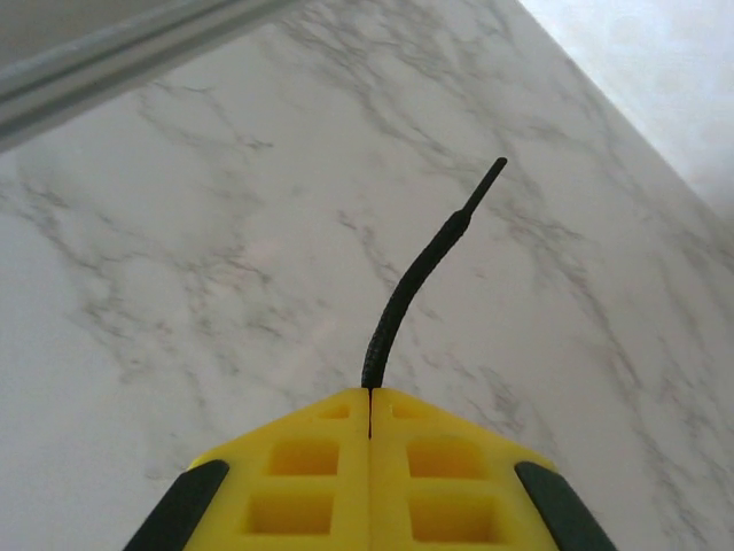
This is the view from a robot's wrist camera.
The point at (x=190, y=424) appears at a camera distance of 22.9cm.
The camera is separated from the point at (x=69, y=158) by 24.8cm.
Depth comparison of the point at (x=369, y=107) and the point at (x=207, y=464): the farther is the point at (x=369, y=107).
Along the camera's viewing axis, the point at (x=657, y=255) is 40.7cm out.
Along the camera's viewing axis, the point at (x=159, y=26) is 31.4cm out.
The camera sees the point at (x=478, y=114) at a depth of 38.0cm.
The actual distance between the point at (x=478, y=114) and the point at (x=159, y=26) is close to 25.3cm.
